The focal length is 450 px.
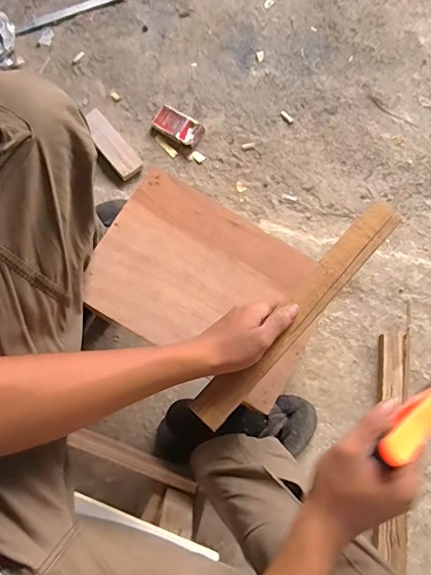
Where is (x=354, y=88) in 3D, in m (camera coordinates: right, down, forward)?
(0.304, -0.437, 0.988)

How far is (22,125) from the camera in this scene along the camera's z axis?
0.350m

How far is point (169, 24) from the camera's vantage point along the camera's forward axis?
3.236ft

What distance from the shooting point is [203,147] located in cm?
91.7

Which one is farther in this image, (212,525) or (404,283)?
(404,283)

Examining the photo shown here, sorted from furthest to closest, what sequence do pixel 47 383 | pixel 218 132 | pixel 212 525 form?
pixel 218 132
pixel 212 525
pixel 47 383

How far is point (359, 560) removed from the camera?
485mm

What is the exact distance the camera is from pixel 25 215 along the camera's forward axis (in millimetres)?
363

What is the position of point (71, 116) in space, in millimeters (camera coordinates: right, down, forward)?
(-122, -144, 381)

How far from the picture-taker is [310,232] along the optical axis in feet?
2.920

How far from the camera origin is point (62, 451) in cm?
43.1

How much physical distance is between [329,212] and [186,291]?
42.1 cm

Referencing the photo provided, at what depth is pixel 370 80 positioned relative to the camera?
994mm

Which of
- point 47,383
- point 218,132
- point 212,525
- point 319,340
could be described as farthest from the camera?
point 218,132

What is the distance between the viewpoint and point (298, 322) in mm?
519

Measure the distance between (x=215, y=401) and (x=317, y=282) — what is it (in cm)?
18.1

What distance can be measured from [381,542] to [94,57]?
3.513 feet

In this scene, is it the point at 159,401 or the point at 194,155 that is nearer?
the point at 159,401

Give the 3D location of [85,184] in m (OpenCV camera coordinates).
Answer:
(-0.117, -0.093, 0.405)

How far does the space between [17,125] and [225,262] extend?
35.0 centimetres

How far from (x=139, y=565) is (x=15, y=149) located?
15.32 inches

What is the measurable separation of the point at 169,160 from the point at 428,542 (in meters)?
0.842

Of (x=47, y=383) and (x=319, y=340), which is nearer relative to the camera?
(x=47, y=383)
